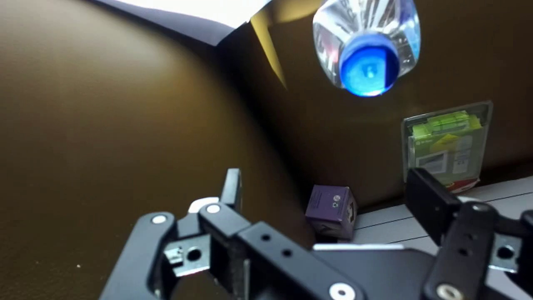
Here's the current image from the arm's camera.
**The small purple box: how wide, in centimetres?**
8.4 cm

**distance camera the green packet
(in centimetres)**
36.2 cm

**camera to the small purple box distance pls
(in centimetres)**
46.6 cm

